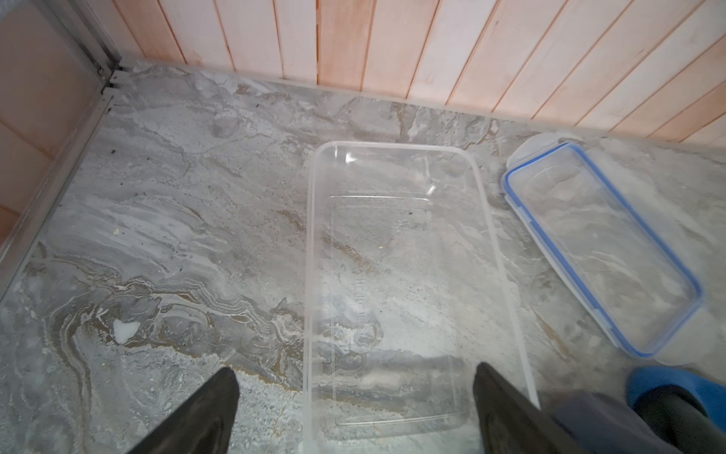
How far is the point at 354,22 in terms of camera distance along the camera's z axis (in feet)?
0.980

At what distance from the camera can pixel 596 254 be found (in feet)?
1.004

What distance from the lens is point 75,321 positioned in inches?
8.49

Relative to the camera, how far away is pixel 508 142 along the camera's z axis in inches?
13.94

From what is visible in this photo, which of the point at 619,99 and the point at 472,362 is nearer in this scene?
the point at 472,362

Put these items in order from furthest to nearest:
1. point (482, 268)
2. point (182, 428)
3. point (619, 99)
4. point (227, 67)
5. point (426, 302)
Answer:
point (619, 99)
point (227, 67)
point (482, 268)
point (426, 302)
point (182, 428)

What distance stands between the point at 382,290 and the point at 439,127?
227 mm

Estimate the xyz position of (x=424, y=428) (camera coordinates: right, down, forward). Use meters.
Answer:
(0.059, 0.158, 0.219)

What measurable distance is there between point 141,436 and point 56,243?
18.4 centimetres

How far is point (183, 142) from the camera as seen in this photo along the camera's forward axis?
0.956 feet

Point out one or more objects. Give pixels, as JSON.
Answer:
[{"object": "blue-rimmed clear lid", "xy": [601, 251]}]

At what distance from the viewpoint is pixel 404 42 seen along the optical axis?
12.64 inches

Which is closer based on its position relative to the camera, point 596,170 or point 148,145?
point 148,145

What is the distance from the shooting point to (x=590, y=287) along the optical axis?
28.9 cm

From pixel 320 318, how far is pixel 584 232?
13.21 inches

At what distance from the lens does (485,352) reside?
0.248 meters

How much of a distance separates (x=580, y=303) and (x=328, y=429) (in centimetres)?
29.1

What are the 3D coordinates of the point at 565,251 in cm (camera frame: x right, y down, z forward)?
(24.9, 2.2, 30.2)
